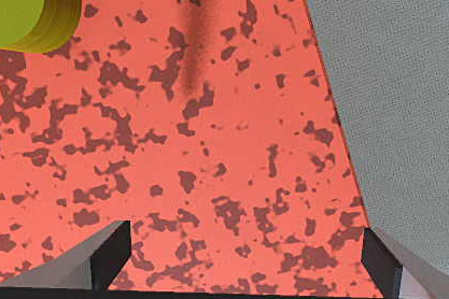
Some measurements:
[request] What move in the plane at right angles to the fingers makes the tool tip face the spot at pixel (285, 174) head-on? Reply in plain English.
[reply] Move the gripper 20 mm right and 12 mm up.
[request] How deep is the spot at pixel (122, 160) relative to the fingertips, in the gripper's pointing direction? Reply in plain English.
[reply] 54 mm more.
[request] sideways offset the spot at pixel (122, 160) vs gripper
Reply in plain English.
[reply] It comes to 67 mm left.
